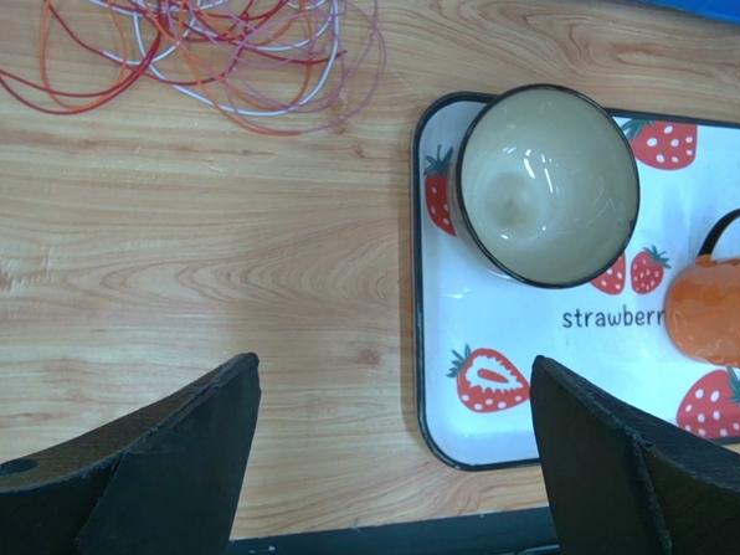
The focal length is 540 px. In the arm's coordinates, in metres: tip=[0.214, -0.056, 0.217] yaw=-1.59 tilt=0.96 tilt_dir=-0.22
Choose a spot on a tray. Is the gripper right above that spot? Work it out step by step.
Tray: at (494, 322)
Going straight down, the gripper lands at: (307, 344)
Offset right in the picture ≈ 0.136 m
Offset up in the picture ≈ 0.017 m
Picture right, in the arm's axes = (cos(yaw), sin(yaw)) = (cos(-1.59), sin(-1.59)) = (-0.019, -1.000)
Picture up, in the arm's axes = (-sin(yaw), cos(yaw)) = (1.000, -0.019)
Move = offset right * picture right + offset up * picture up = 0.136 * (-0.019, -1.000) + 0.017 * (1.000, -0.019) = (0.014, -0.136) m
Target = tip + move = (0.214, -0.056) + (0.014, -0.136) = (0.228, -0.192) m
Length of the move = sqrt(0.014^2 + (-0.136)^2) = 0.137 m
Lined up (within 0.02 m)? 0.137 >= 0.02, so no
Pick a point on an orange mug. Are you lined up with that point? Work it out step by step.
Orange mug: at (729, 309)
Going straight down, the gripper lands at: (307, 344)
Offset right in the picture ≈ 0.285 m
Offset up in the picture ≈ 0.026 m
Picture right, in the arm's axes = (cos(yaw), sin(yaw)) = (cos(-1.59), sin(-1.59)) = (-0.019, -1.000)
Picture up, in the arm's axes = (-sin(yaw), cos(yaw)) = (1.000, -0.019)
Move = offset right * picture right + offset up * picture up = 0.285 * (-0.019, -1.000) + 0.026 * (1.000, -0.019) = (0.021, -0.285) m
Target = tip + move = (0.214, -0.056) + (0.021, -0.285) = (0.235, -0.341) m
Length of the move = sqrt(0.021^2 + (-0.285)^2) = 0.286 m
Lined up (within 0.02 m)? 0.286 >= 0.02, so no
